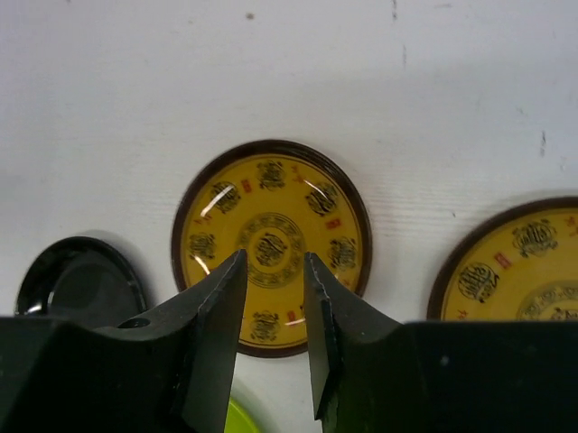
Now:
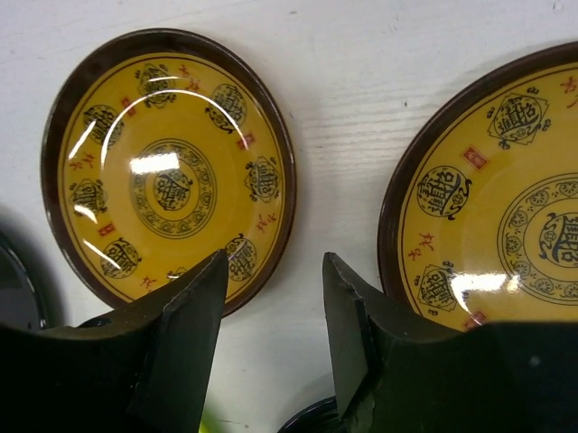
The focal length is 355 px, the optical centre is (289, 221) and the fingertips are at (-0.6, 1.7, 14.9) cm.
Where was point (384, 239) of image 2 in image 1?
[432, 310]
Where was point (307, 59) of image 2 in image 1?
[385, 174]
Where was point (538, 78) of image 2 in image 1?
[549, 213]
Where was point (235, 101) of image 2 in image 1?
[329, 195]
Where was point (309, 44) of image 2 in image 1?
[388, 164]
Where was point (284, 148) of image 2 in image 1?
[365, 233]
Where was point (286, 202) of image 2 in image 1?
[361, 273]
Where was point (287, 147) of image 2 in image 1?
[368, 233]
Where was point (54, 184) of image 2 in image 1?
[180, 232]
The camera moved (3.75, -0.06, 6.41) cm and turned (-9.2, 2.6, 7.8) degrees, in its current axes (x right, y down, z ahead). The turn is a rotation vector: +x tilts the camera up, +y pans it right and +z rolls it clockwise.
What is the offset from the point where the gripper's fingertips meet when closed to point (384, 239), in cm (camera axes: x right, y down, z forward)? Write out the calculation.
Match in image 1: (432, 310)
Lens distortion: small
With the camera's turn undone = (432, 310) rotated by (9.2, -2.6, -7.8) degrees = (417, 232)
Shift in x = 417 - 384 = 33 px
Pixels from centre = 417 - 289 = 128 px
Depth = (focal length · move right - pixels from centre · move ahead) / shift = (355 · 3.75 - 128 · 6.41) / 33 = (1331.25 - 820.48) / 33 = 510.77 / 33 = 15.5 cm
Right of the camera = (x - centre x) · depth / focal length = (384 - 289) · 15.5 / 355 = 4.1 cm
Down from the camera = (y - centre y) · depth / focal length = (239 - 221) · 15.5 / 355 = 0.8 cm
Offset = (right, down, depth) - fingertips = (4.1, 0.8, 15.5) - (-0.6, 1.7, 14.9) = (4.7, -0.9, 0.6) cm
Between the fingers? maybe
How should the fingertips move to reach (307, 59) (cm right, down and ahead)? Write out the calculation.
Match in image 1: (385, 174)
Lens distortion: small
With the camera's turn undone = (385, 174) rotated by (9.2, -2.6, -7.8) degrees = (360, 103)
Shift in x = 360 - 307 = 53 px
Pixels from centre = 360 - 289 = 71 px
Depth = (focal length · move right - pixels from centre · move ahead) / shift = (355 · 3.75 - 71 · 6.41) / 53 = (1331.25 - 455.11) / 53 = 876.14 / 53 = 16.5 cm
Right of the camera = (x - centre x) · depth / focal length = (307 - 289) · 16.5 / 355 = 0.8 cm
Down from the camera = (y - centre y) · depth / focal length = (59 - 221) · 16.5 / 355 = -7.5 cm
Offset = (right, down, depth) - fingertips = (0.8, -7.5, 16.5) - (-0.6, 1.7, 14.9) = (1.4, -9.2, 1.6) cm
Between the fingers? no
